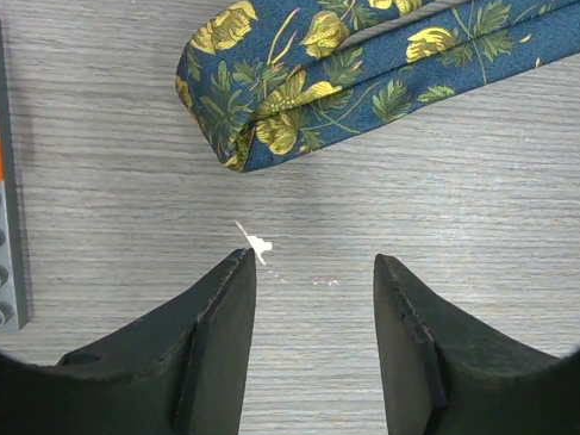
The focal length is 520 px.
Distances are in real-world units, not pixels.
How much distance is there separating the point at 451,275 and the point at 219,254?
11.0cm

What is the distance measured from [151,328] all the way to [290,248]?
145mm

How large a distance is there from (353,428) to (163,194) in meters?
0.145

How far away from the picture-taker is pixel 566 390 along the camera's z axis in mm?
40

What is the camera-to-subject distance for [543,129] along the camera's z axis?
23.3 cm

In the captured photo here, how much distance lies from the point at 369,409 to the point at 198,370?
193 millimetres

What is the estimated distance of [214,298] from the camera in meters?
0.107

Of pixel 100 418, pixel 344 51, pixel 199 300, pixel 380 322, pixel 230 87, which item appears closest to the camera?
pixel 100 418

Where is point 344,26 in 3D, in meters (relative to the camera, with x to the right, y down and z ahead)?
(0.022, -0.077, 0.204)

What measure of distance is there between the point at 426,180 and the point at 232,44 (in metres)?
0.105

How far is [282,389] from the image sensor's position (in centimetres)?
24.7

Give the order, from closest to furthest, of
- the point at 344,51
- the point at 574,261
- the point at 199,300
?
the point at 199,300 < the point at 344,51 < the point at 574,261

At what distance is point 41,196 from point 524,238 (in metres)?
0.220

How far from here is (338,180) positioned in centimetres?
23.0

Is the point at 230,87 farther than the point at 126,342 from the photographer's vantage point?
Yes

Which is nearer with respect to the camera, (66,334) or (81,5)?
(81,5)

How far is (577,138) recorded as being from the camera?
0.773 ft

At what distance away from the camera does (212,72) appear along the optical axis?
197 mm

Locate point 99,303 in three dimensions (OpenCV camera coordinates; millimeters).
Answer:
(-83, 38, 232)

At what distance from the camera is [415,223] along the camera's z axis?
23.7cm

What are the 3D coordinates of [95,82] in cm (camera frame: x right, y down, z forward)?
(-8.0, -5.5, 21.5)

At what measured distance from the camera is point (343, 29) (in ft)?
0.672

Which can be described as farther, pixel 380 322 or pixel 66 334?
pixel 66 334
